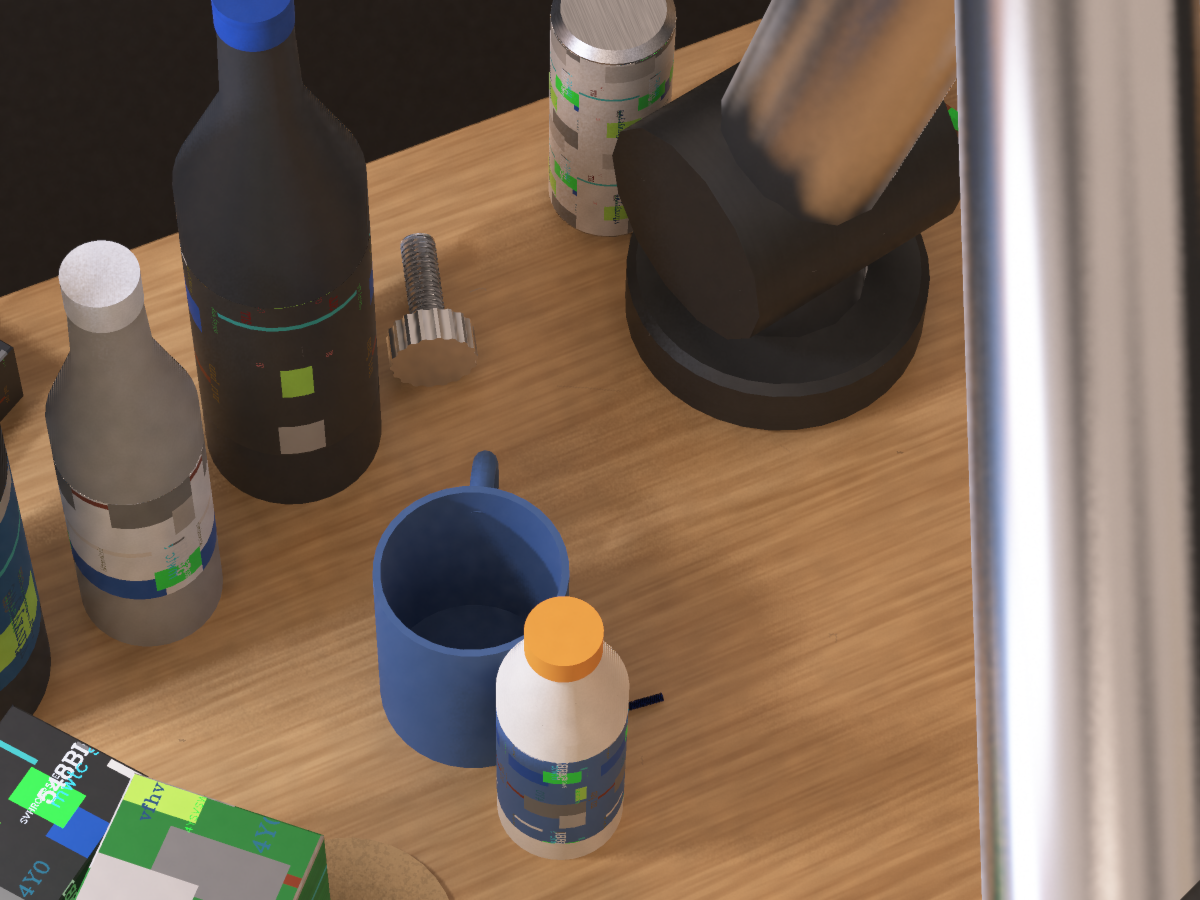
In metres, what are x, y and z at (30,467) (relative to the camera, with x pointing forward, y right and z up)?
(1.599, -0.245, -0.008)

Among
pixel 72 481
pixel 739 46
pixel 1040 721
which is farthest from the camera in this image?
pixel 739 46

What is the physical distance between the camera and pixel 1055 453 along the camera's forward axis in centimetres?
111.7

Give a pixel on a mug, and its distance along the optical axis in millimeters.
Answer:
(458, 599), 1557 millimeters

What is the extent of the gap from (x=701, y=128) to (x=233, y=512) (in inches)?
10.40

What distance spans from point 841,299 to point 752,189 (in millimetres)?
106

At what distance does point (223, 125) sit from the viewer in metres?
1.408

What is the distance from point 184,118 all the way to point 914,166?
722mm

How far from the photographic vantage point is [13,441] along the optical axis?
1605 mm

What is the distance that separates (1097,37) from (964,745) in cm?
47.2

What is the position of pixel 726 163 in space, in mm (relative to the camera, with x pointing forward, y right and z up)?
(1503, 51, 116)

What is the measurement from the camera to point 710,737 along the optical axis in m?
1.536

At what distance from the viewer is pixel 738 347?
1.596 m

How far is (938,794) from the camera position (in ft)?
5.001

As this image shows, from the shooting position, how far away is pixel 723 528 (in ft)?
5.214

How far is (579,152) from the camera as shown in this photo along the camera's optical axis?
1615 mm

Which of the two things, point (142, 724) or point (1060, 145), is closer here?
point (1060, 145)
